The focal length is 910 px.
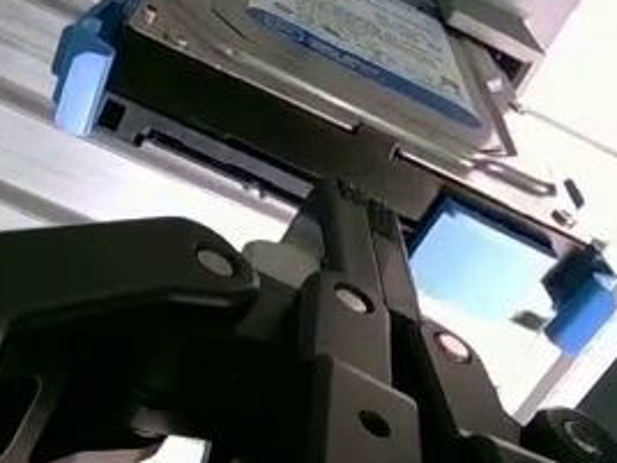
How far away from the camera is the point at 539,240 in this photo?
0.186m

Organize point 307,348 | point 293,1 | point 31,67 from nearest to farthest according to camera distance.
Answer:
point 307,348, point 293,1, point 31,67

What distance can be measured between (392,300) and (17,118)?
0.244m

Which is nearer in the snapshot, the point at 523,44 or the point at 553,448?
the point at 553,448

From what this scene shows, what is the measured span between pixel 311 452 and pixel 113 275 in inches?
1.25

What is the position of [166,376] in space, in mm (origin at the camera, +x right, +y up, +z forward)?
(-17, -18, 111)

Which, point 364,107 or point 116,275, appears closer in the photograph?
point 116,275

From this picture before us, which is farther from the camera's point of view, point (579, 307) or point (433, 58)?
point (433, 58)

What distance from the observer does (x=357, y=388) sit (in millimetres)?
98

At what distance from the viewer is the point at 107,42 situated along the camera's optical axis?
0.543 feet

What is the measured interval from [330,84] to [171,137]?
0.033m

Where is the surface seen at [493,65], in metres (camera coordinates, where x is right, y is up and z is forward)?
(0.053, 0.047, 0.266)

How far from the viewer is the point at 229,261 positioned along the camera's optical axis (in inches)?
4.61

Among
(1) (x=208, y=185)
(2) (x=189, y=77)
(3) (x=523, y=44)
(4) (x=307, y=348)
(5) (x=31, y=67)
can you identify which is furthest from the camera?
(1) (x=208, y=185)

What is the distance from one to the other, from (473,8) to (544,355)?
0.165 meters

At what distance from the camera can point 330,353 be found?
0.105m

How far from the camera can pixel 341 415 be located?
0.302 feet

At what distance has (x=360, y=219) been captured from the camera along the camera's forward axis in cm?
15.1

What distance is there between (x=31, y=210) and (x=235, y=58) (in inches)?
8.14

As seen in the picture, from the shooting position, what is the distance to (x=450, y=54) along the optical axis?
0.251 metres

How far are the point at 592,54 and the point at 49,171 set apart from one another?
20.3 centimetres

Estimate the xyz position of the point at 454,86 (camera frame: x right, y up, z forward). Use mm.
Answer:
(35, 35, 225)

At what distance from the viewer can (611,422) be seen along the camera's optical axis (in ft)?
4.755
